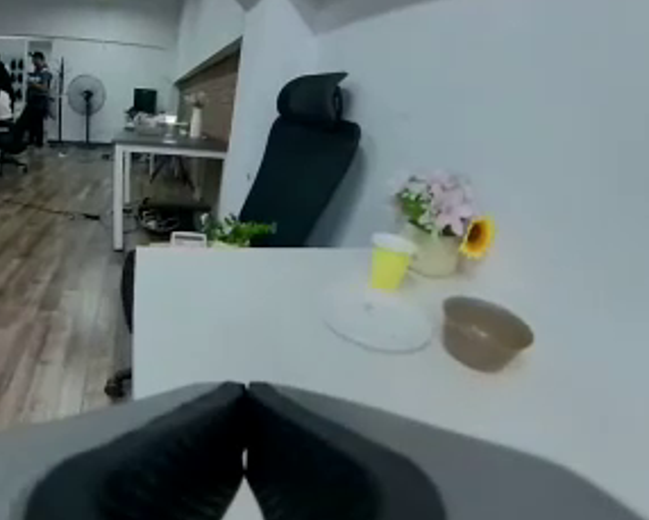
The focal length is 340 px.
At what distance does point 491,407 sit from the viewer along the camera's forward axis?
34.9 centimetres

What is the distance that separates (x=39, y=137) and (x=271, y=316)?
5.312 m

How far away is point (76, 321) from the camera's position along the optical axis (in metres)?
1.315

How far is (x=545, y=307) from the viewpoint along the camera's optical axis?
0.556 metres

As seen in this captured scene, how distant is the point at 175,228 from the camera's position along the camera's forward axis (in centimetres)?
248.8

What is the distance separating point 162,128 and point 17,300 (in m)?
1.916

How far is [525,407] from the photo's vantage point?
35.6 cm

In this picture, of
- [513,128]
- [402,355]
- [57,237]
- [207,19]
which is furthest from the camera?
[207,19]

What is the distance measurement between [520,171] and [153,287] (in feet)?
2.067

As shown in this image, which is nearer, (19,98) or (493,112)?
(493,112)

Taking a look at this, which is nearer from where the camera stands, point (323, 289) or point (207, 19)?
point (323, 289)

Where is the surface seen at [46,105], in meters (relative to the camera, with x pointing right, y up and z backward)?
(-3.806, 2.108, -3.443)

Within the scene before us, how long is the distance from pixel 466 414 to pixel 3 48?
19.687 feet

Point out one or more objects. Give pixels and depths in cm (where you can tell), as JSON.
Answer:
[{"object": "bowl", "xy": [484, 334]}, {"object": "cup", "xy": [393, 262], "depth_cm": 53.5}, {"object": "white plate", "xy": [382, 319], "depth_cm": 46.8}]

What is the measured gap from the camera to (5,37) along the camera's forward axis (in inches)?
111.35

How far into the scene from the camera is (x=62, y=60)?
341.5 cm

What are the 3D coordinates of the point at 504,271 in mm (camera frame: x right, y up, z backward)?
(332, -26, -623)

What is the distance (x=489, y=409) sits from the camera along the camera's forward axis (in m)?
0.345
